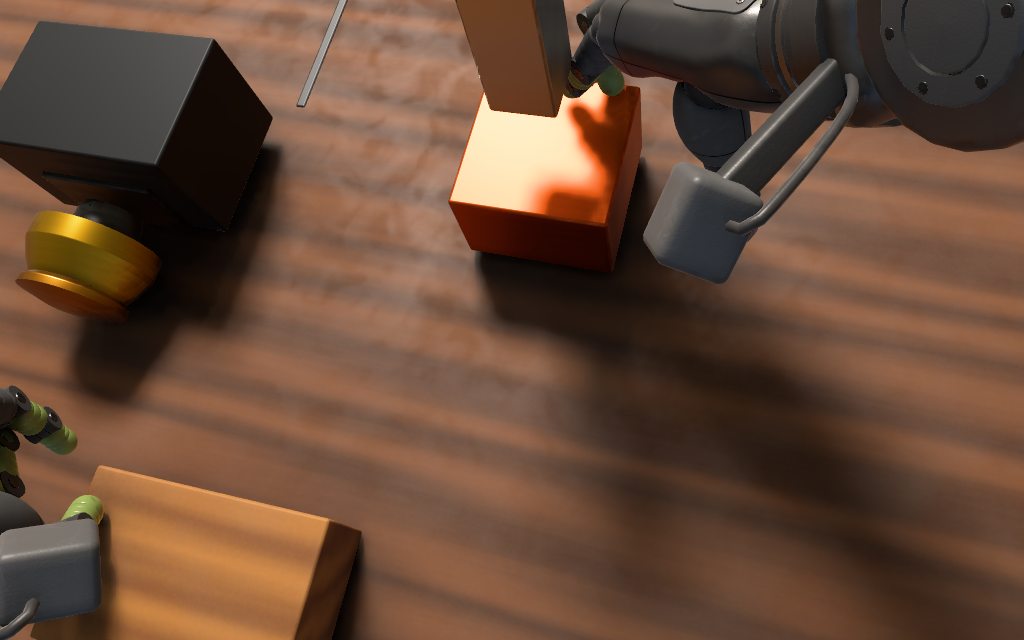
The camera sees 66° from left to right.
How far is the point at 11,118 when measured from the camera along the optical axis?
0.472 meters

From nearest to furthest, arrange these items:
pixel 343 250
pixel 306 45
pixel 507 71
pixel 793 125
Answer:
pixel 793 125 → pixel 507 71 → pixel 343 250 → pixel 306 45

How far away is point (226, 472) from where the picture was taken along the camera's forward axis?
46.9 centimetres

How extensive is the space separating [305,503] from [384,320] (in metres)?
0.118

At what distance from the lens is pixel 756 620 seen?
39.3cm

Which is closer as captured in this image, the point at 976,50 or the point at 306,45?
the point at 976,50

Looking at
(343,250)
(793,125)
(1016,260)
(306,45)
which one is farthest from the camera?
(306,45)

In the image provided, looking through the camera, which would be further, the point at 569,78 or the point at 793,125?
the point at 569,78

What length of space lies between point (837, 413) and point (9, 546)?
37.4 centimetres

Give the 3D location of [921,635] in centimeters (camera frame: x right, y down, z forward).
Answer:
(19.6, 15.1, 37.8)

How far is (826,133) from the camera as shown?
211 mm

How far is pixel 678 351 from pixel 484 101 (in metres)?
0.182

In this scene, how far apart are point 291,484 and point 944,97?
38.3 cm

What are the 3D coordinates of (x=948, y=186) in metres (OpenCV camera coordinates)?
(0.253, -0.077, 0.458)

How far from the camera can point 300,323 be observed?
1.631ft

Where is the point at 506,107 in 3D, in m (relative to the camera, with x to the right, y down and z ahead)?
(-0.003, -0.103, 0.384)

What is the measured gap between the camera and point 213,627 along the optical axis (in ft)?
1.268

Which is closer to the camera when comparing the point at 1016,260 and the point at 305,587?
the point at 305,587

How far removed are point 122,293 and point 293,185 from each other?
0.129m

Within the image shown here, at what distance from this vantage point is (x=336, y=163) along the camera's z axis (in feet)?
1.764

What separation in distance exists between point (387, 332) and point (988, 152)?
37.1cm

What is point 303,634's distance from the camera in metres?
0.387

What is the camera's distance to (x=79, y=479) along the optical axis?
0.483 meters
